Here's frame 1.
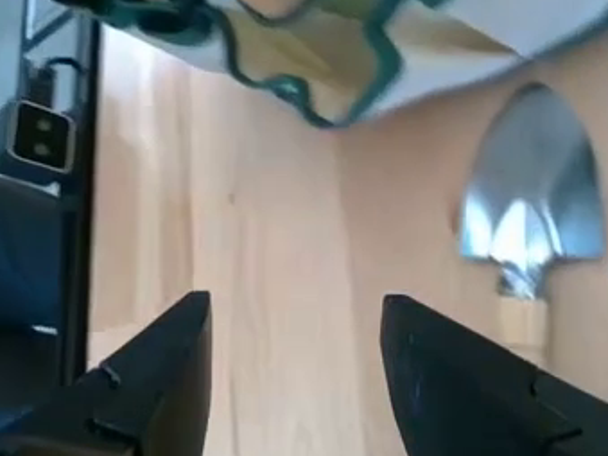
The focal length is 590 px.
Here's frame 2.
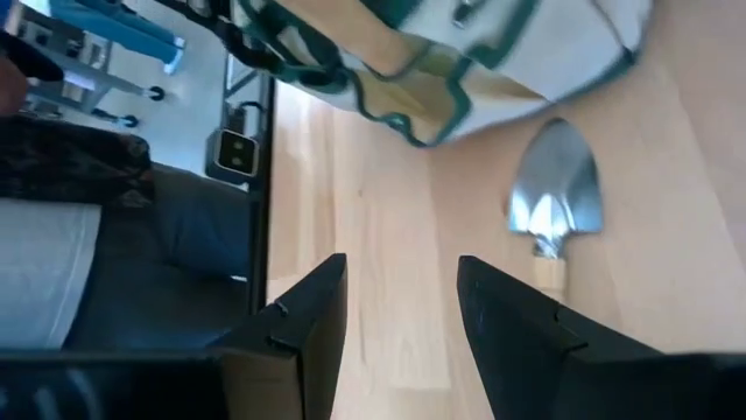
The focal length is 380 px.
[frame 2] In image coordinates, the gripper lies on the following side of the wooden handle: left.
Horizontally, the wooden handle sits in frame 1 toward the right.
